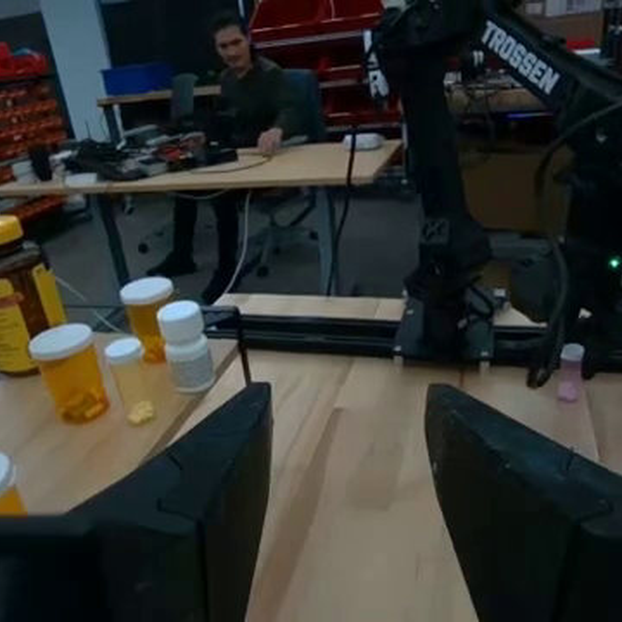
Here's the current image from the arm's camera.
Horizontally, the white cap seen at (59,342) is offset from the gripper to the left.
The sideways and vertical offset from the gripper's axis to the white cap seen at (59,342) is 19 cm to the left and 10 cm down.
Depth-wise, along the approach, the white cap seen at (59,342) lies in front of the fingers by 28 cm.
